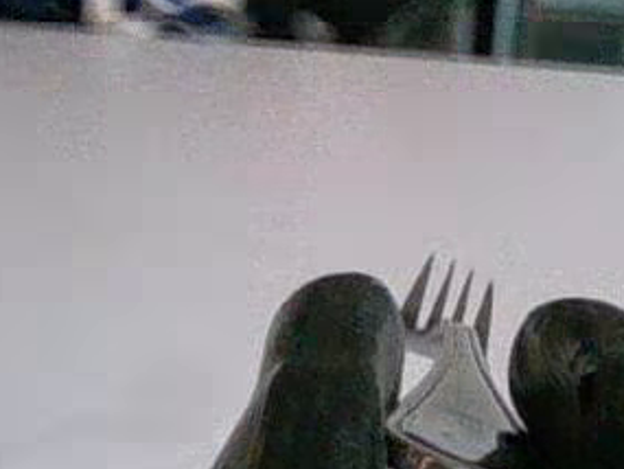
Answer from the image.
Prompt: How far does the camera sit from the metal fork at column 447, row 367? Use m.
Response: 0.105m

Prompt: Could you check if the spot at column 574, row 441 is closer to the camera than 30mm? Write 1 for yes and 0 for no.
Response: 0

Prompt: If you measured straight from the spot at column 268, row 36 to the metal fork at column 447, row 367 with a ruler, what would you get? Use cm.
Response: 100.8cm

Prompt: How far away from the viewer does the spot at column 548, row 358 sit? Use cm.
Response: 8.9cm

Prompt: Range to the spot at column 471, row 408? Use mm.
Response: 94mm

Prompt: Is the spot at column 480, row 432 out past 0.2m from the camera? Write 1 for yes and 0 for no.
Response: 0

